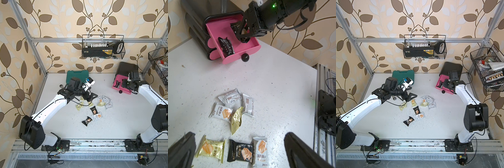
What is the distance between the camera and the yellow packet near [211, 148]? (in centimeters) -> Depth: 25.5 centimeters.
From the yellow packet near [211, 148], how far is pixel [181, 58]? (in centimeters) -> 38.0 centimeters
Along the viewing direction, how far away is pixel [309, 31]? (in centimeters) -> About 57.7 centimeters.
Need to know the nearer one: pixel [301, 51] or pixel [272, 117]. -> The nearer one is pixel [272, 117].
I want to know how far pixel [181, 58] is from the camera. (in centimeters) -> That's 39.5 centimeters.
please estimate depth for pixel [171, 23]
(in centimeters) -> It's roughly 38.0 centimeters from the lens.
